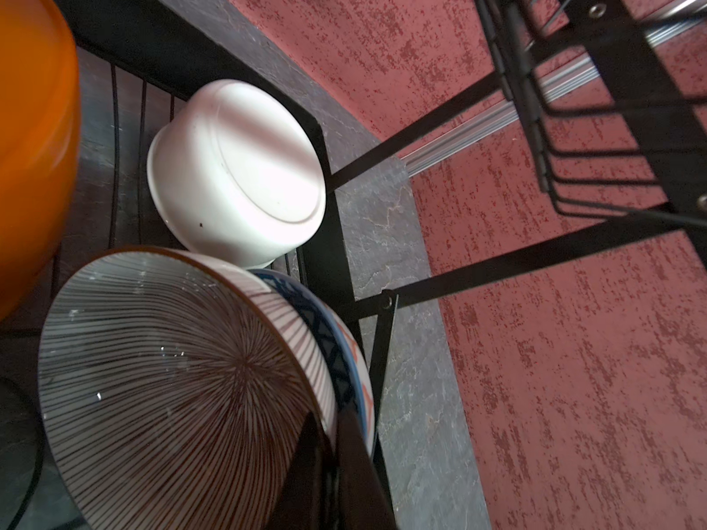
Q: Measure pixel (327, 96) to pixel (508, 365), straight line.
1: 112.2 centimeters 2: 521.6 centimeters 3: 52.0 centimeters 4: 241.9 centimeters
A: 3
Q: I'm trying to figure out if pixel (252, 173) or pixel (508, 365) is closer to the camera. Which?
1: pixel (252, 173) 2: pixel (508, 365)
A: 1
Q: distance from camera to pixel (327, 96)?
1: 86.4 centimeters 2: 22.2 centimeters 3: 43.8 centimeters 4: 170.6 centimeters
A: 3
